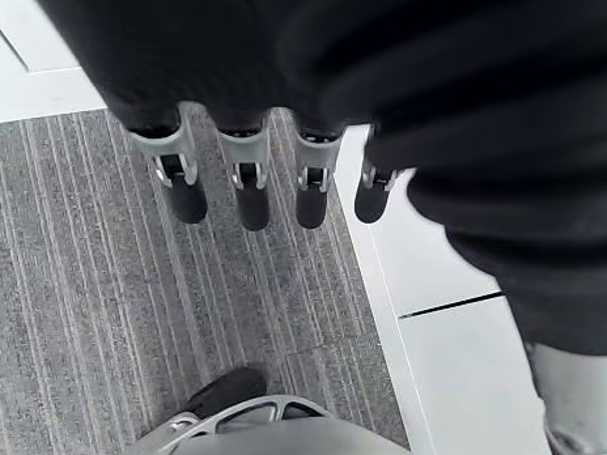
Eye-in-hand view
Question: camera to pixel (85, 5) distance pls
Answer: 6.9 cm

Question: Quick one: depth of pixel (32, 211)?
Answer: 62.1 cm

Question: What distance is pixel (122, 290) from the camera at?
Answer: 60.5 cm

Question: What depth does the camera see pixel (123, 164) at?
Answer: 65.1 cm

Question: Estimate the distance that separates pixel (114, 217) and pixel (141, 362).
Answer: 21.8 cm

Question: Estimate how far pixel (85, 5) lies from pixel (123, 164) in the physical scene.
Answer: 63.1 cm

